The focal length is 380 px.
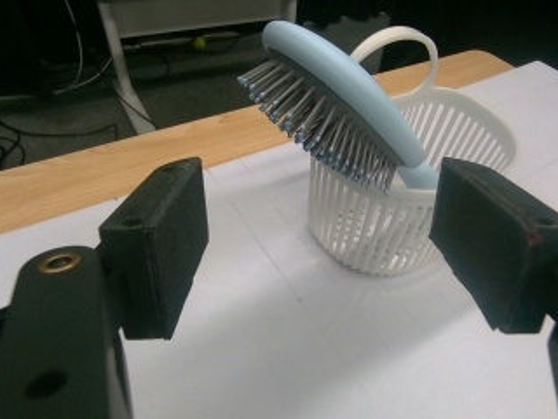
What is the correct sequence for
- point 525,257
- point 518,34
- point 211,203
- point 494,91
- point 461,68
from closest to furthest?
point 525,257 < point 211,203 < point 494,91 < point 461,68 < point 518,34

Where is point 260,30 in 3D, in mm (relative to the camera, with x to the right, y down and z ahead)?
(-96, -957, 2030)

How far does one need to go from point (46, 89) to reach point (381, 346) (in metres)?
1.55

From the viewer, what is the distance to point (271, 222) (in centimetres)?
30.5

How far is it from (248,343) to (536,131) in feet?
1.33

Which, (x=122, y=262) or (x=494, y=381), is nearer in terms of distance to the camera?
(x=122, y=262)

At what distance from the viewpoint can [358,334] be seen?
0.24 metres

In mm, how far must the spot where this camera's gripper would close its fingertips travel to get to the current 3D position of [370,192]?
110

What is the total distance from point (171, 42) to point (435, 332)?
197.5 centimetres

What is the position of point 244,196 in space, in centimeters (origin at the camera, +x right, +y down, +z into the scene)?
(-2.8, -1.1, 32.3)

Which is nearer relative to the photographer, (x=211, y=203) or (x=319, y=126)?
(x=319, y=126)

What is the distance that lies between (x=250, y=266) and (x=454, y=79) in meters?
0.43

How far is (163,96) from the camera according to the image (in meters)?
1.61

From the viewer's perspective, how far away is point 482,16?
84.6 cm

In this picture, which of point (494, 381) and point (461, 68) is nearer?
point (494, 381)

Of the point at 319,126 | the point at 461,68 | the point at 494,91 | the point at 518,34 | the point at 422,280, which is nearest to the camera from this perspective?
the point at 319,126

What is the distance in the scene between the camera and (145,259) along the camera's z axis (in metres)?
0.08

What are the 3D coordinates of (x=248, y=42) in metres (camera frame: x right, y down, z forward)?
(-0.160, -0.883, 2.017)

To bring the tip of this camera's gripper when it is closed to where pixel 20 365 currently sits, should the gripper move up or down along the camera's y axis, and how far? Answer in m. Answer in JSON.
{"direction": "down", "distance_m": 0.026}

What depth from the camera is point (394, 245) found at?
0.24 m

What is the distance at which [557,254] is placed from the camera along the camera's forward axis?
0.07 meters

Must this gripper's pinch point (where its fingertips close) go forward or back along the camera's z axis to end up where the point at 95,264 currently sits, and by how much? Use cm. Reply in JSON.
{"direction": "back", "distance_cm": 3.4}

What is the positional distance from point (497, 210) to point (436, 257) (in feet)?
0.69

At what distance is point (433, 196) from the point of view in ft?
0.67

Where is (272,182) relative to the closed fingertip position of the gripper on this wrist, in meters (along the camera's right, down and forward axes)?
(-0.016, -0.019, 0.229)

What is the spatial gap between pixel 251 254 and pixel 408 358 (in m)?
0.13

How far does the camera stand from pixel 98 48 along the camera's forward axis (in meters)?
1.63
